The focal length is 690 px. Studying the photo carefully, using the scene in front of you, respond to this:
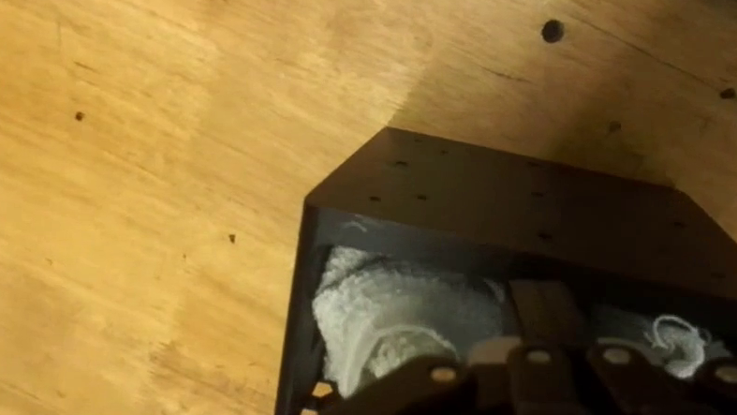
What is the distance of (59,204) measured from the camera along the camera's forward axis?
0.361 meters

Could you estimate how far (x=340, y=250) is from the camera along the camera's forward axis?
19.7 centimetres

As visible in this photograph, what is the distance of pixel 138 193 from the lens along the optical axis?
350mm

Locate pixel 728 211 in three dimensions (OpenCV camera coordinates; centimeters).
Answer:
(15.8, 0.2, 29.2)

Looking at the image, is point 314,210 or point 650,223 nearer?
point 314,210

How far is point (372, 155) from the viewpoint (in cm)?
25.3

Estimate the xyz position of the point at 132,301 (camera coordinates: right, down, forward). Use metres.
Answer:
(-0.123, 0.049, 0.367)

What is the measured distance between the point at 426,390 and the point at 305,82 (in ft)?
0.736

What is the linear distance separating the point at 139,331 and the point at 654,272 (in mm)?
280

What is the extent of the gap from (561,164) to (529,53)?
0.050 metres

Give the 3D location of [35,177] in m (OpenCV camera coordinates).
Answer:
(-0.167, -0.015, 0.359)

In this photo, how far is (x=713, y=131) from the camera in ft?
0.934

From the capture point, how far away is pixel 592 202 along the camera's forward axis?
0.242 meters

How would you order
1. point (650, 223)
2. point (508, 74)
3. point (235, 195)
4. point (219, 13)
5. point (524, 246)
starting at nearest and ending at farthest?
point (524, 246)
point (650, 223)
point (508, 74)
point (219, 13)
point (235, 195)

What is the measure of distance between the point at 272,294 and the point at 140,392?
10.0cm

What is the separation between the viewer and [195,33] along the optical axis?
322 millimetres

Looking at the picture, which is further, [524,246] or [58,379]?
[58,379]

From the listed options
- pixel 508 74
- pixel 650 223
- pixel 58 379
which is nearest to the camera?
pixel 650 223

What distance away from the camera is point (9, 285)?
0.380m

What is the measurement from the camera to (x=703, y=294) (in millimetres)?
169

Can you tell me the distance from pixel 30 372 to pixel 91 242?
0.303 feet

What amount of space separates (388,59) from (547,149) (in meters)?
0.081
